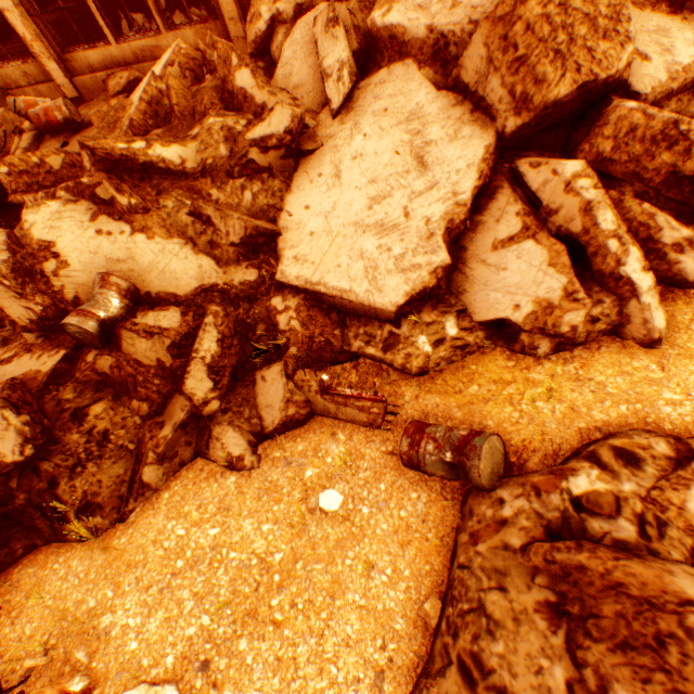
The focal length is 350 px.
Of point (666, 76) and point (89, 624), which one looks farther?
point (666, 76)

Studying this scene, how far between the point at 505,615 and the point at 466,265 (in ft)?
11.8

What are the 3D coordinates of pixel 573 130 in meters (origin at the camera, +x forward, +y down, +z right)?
(4.50, -2.81, 2.93)

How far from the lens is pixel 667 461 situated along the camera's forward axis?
9.78 ft

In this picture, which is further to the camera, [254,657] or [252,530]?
[252,530]

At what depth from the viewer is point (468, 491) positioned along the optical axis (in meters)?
3.50

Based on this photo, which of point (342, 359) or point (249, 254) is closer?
point (342, 359)

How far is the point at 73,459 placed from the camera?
404cm

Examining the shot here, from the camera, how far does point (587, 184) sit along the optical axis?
377cm

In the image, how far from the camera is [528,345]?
3973 millimetres

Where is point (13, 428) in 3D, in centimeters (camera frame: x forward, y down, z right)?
(346, 82, -332)

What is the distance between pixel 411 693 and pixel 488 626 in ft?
3.03

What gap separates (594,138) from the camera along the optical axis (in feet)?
13.3

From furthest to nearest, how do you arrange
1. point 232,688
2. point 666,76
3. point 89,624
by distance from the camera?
point 666,76, point 89,624, point 232,688

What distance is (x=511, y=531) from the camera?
2939 mm

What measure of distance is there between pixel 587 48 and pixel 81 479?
7556mm

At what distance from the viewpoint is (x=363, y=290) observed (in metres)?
4.28

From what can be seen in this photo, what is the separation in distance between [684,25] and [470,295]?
4.65m

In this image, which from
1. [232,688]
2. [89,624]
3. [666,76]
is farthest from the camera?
[666,76]

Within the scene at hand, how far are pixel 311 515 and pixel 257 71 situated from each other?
802 cm

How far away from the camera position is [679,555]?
7.86ft

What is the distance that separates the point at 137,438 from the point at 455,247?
482cm

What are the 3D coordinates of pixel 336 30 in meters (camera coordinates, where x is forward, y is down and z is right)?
(5.39, -4.91, -0.16)
